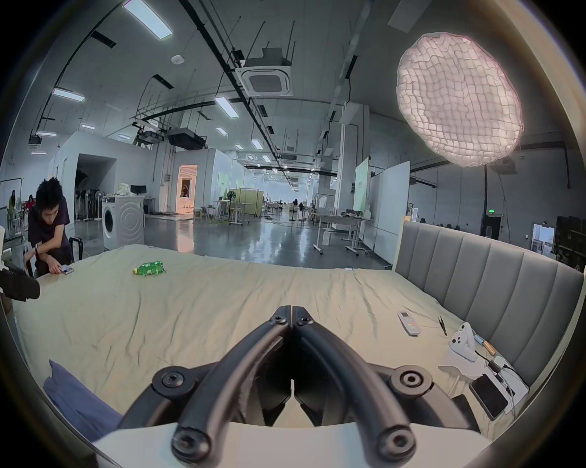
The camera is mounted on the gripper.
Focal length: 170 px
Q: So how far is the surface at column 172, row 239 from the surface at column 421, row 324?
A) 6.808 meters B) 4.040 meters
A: B
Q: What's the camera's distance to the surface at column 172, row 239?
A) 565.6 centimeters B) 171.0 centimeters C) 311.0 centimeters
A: C
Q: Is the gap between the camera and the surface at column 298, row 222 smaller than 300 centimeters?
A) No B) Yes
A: A
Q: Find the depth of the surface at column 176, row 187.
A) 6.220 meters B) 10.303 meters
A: A
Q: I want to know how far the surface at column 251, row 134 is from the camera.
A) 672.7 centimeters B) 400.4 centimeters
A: A
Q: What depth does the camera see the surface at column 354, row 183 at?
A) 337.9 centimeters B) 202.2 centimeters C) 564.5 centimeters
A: C
